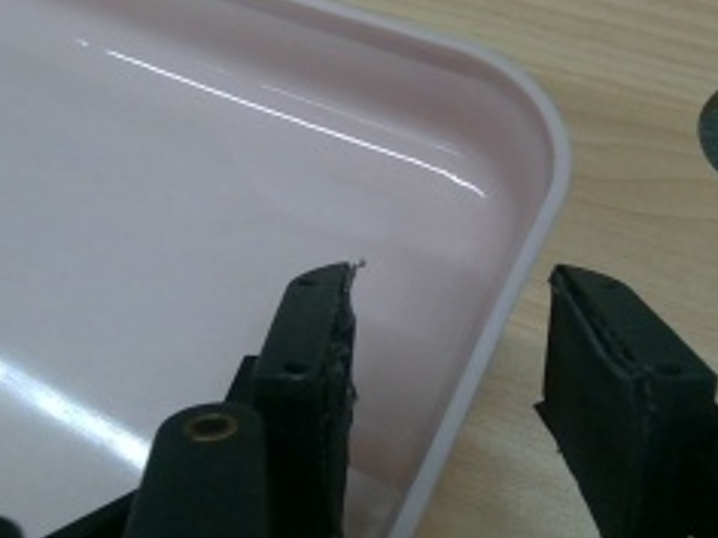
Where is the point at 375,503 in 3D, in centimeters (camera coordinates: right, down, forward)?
(0.4, 5.9, 16.6)

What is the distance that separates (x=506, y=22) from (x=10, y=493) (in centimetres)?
22.0

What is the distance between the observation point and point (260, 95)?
0.21m

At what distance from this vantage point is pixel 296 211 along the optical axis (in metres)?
0.20

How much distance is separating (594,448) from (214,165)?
0.495 feet

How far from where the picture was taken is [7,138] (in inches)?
8.44

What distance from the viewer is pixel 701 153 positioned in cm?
21.2

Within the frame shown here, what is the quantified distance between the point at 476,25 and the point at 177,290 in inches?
5.74

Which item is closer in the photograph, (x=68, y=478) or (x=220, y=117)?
(x=68, y=478)

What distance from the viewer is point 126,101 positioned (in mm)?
214

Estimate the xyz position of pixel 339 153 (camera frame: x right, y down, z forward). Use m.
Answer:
(-0.006, -0.035, 0.199)

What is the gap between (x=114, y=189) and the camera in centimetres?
20.5

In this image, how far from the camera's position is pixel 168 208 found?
7.89 inches

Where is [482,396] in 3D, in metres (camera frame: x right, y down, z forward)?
(0.036, 0.037, 0.192)

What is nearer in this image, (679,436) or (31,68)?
(679,436)

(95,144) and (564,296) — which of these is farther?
(95,144)

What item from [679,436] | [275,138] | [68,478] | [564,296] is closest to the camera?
[679,436]

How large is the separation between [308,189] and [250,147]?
0.92 inches

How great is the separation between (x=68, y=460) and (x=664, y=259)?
0.18m

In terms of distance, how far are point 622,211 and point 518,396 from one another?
0.229ft

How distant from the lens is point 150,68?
21.6cm

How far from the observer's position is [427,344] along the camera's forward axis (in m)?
0.18

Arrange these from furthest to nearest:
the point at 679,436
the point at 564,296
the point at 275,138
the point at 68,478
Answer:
the point at 275,138 > the point at 68,478 > the point at 564,296 > the point at 679,436
